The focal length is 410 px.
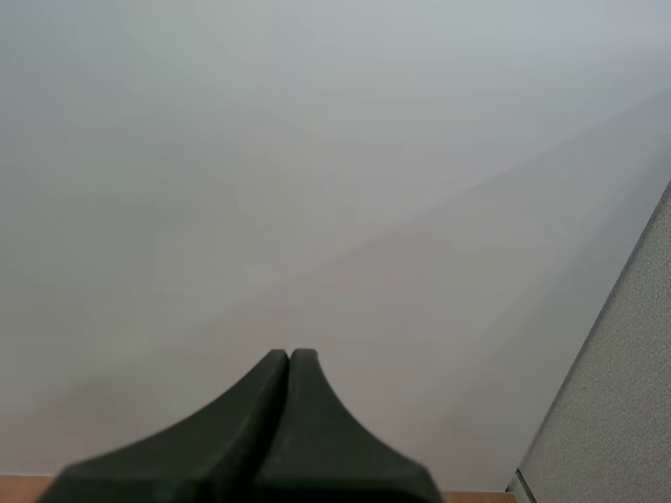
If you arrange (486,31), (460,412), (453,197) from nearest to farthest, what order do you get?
(486,31)
(453,197)
(460,412)

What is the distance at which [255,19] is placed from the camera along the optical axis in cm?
32.2

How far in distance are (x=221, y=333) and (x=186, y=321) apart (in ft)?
0.136

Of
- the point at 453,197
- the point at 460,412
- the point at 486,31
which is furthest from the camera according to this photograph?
the point at 460,412

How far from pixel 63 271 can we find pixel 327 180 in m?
0.282

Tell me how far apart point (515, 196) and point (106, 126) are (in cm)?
39.1

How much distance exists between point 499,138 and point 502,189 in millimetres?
52

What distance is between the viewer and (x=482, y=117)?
37.6 cm

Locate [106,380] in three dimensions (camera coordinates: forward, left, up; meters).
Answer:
(0.478, 0.275, -0.149)

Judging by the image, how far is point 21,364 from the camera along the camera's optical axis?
456 mm

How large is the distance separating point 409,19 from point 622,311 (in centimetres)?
40.8

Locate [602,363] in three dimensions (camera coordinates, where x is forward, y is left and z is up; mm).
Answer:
(496, -326, -133)

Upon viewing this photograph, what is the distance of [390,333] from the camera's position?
0.482 meters

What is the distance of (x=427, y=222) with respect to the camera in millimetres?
419

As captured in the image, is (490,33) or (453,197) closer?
(490,33)

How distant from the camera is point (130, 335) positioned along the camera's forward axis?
0.451 metres

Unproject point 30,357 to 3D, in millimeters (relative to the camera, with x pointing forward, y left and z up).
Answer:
(453, 346, -115)

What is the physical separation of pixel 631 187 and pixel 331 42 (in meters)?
0.344

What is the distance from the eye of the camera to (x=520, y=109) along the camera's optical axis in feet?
1.231

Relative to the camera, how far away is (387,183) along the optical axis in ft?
1.299

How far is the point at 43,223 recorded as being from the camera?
382 millimetres

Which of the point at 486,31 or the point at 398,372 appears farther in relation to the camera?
the point at 398,372

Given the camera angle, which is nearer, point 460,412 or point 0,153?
point 0,153
